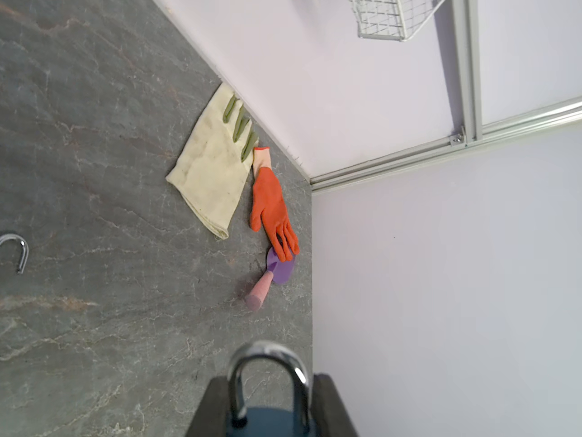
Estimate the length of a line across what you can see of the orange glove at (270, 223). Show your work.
True size ≈ 18.0 cm
Edges: (253, 166), (282, 260)
Size in the image = √((282 - 253)² + (260 - 166)²) = 98 px
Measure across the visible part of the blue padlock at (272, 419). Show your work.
True size ≈ 2.1 cm
Edges: (229, 419), (310, 419)
Size in the image = 310 - 229 = 81 px
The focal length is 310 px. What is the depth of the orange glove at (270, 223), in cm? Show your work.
Depth = focal length · true size / size in the image = 310 · 18.0 / 98 = 56.9 cm
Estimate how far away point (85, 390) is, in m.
0.28
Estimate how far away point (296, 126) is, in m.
0.71
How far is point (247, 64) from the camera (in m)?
0.58
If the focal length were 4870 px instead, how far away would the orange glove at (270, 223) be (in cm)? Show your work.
Depth = focal length · true size / size in the image = 4870 · 18.0 / 98 = 894.5 cm
